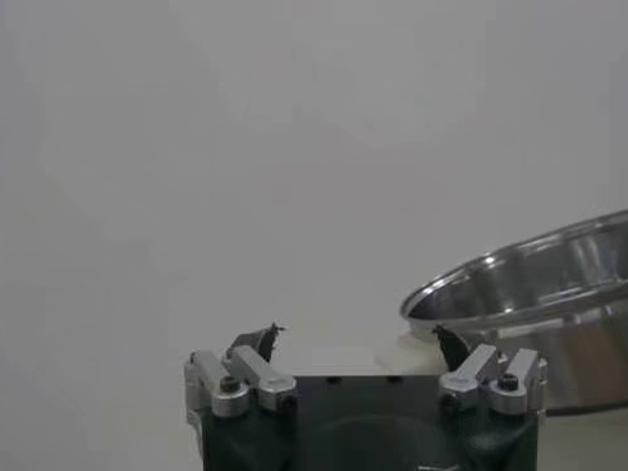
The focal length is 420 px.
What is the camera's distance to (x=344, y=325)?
2.322ft

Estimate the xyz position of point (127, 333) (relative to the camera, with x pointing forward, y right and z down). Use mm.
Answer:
(642, -280, 147)

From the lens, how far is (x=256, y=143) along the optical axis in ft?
2.281

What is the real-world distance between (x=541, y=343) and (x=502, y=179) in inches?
23.84

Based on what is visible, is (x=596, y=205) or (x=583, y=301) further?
(x=596, y=205)

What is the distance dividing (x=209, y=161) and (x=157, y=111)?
107mm

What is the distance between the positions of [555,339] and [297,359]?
1.597 feet

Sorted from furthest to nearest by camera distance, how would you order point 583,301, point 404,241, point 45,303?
point 404,241, point 45,303, point 583,301

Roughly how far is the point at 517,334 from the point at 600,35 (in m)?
0.917

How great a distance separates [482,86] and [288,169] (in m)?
0.420

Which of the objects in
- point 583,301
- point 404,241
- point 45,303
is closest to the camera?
point 583,301

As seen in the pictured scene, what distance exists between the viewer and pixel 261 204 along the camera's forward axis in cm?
69.1

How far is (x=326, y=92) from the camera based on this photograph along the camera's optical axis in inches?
28.55

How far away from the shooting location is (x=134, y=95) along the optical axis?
658 millimetres

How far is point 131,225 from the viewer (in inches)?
25.60

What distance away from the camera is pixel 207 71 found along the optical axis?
0.683m

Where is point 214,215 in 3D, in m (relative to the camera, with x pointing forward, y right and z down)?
(0.675, -0.157, -0.031)

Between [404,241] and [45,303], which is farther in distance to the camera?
[404,241]

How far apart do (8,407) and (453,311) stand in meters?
0.627

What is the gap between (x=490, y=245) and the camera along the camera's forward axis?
2.559 feet

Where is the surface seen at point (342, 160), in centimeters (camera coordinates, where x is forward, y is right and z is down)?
(72.9, 4.9, -12.8)

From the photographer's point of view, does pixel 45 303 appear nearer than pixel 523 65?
Yes

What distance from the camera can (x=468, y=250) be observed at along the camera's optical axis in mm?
771
